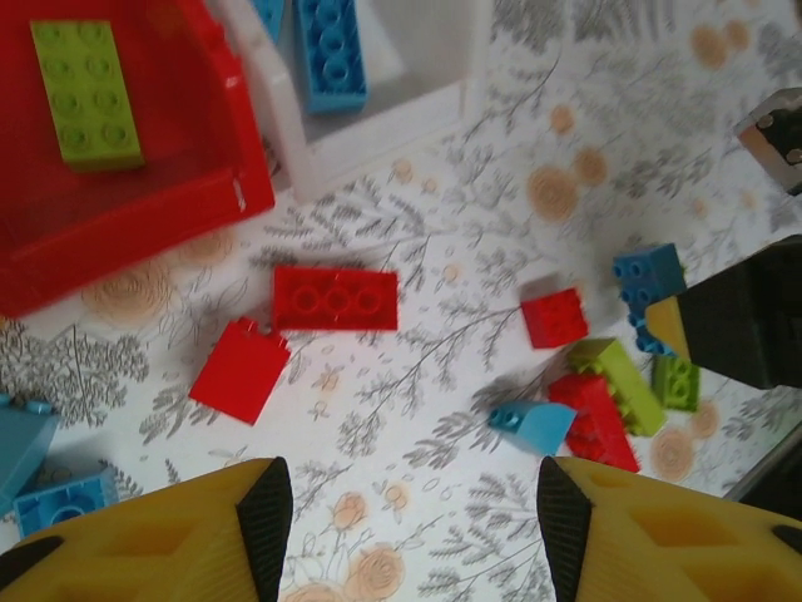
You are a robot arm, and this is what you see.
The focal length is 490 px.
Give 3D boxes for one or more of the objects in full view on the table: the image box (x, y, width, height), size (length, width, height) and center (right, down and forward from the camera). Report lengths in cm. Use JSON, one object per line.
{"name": "red toy brick", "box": [521, 288, 68, 61], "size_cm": [3.1, 3.1, 2.1], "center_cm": [9.3, 1.2, 30.5]}

